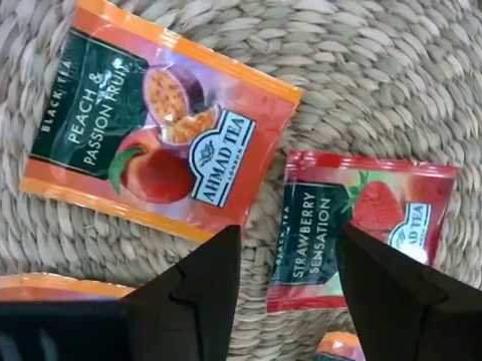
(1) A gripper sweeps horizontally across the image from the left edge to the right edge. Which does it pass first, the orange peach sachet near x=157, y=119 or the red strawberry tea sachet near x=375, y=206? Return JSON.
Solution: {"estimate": "the orange peach sachet"}
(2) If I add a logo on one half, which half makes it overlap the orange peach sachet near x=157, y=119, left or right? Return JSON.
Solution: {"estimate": "left"}
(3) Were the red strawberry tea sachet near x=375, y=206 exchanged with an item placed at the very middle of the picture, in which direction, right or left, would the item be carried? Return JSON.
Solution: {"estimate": "right"}
